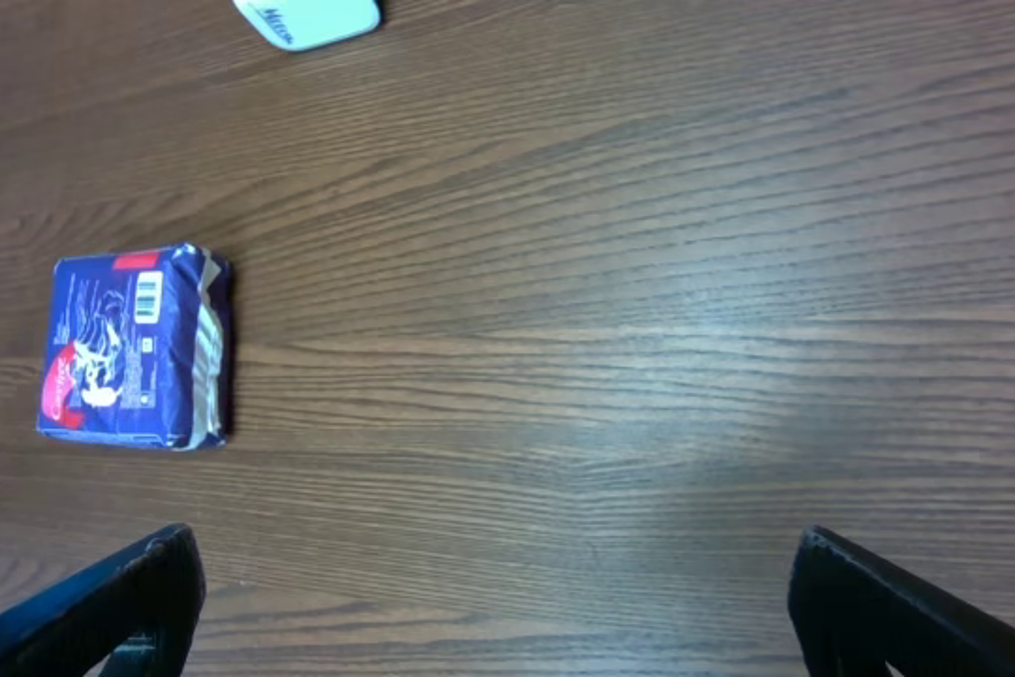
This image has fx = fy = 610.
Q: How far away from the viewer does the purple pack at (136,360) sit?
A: The purple pack at (136,360) sits about 388 millimeters away.
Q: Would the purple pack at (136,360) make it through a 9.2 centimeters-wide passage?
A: No.
